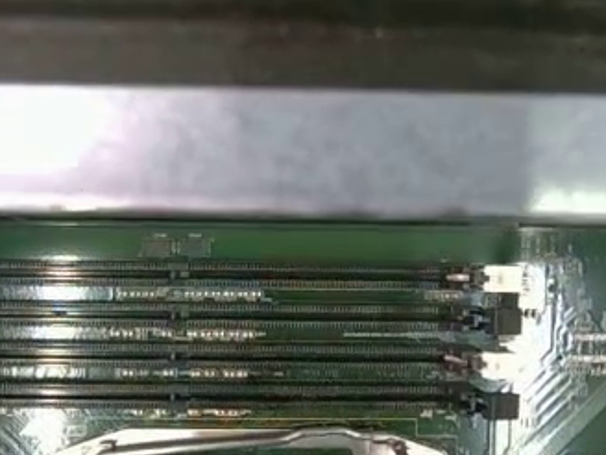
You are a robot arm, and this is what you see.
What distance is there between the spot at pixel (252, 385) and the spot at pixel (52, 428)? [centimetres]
5.3 cm
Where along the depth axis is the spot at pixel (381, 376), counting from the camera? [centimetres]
18.9 cm
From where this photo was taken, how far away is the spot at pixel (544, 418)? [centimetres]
19.3 cm
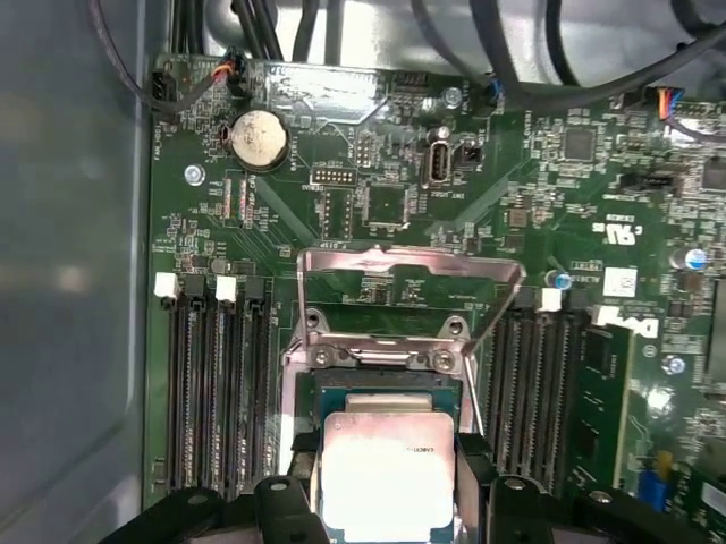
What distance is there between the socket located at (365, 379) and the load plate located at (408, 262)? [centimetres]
4.9 cm
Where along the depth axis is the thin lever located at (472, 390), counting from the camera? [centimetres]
18.0 cm
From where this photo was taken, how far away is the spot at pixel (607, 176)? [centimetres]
17.9 cm
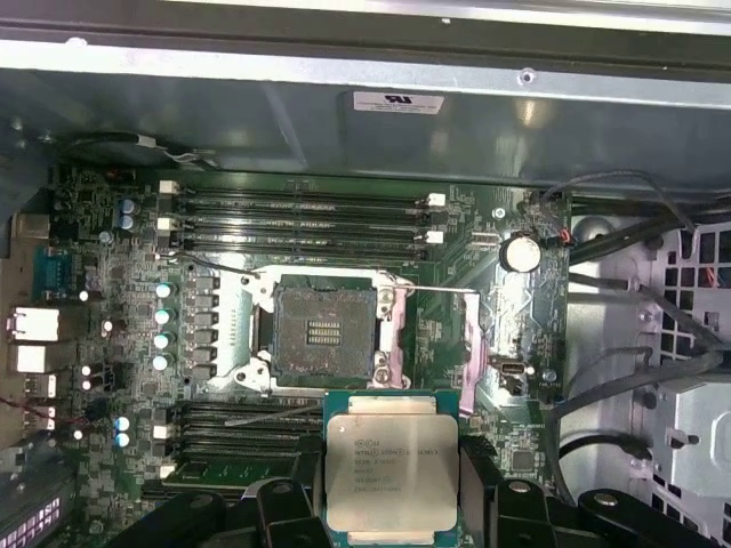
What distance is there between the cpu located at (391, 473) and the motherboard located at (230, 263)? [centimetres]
16.7 cm
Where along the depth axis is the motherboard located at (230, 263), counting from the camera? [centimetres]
26.5 cm
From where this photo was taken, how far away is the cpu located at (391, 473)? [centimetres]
14.2 cm
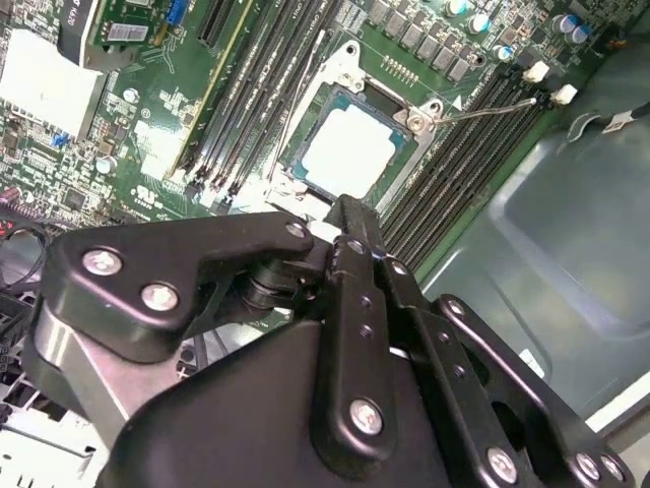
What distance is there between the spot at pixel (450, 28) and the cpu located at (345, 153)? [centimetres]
8.5 cm
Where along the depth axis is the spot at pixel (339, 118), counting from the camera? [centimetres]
22.4 cm
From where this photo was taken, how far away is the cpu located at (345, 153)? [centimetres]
23.2 cm
